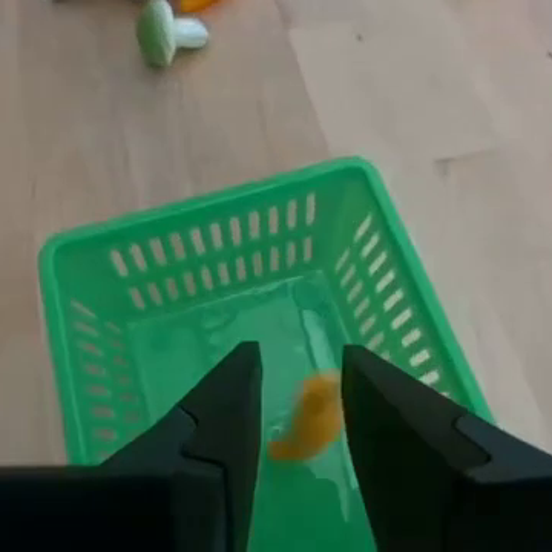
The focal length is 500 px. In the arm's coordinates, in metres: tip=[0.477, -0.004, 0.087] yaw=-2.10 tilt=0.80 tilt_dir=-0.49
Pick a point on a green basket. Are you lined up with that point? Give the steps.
Green basket: at (273, 262)
Spot straight below the gripper: (296, 423)
Offset right in the image ~ -0.008 m
Offset up in the image ~ 0.059 m
Image right, in the arm's axes = (cos(yaw), sin(yaw)) = (cos(-2.10), sin(-2.10)) = (-0.505, -0.863)
Image up, in the arm's axes = (-sin(yaw), cos(yaw)) = (0.863, -0.505)
Move = offset right * image right + offset up * image up = -0.008 * (-0.505, -0.863) + 0.059 * (0.863, -0.505) = (0.055, -0.023) m
New position = tip + move = (0.477, -0.004) + (0.055, -0.023) = (0.532, -0.027) m
Distance to move = sqrt(0.055**2 + (-0.023)**2) = 0.060 m
Lined up (within 0.02 m)? 0.060 >= 0.02, so no
